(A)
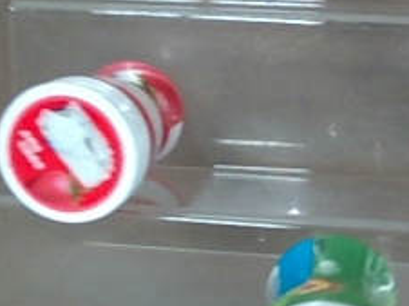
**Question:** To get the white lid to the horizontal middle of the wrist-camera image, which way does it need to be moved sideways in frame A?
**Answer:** right

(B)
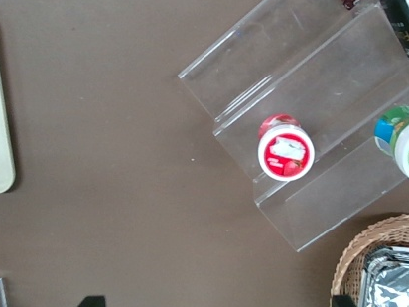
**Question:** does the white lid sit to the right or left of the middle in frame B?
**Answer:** right

